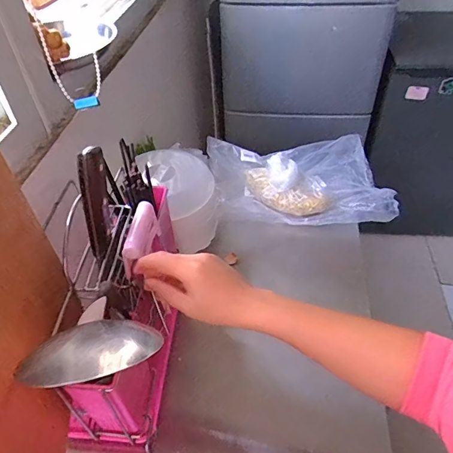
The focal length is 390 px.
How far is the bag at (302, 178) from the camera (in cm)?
90.3
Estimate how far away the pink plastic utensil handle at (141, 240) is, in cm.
47.3
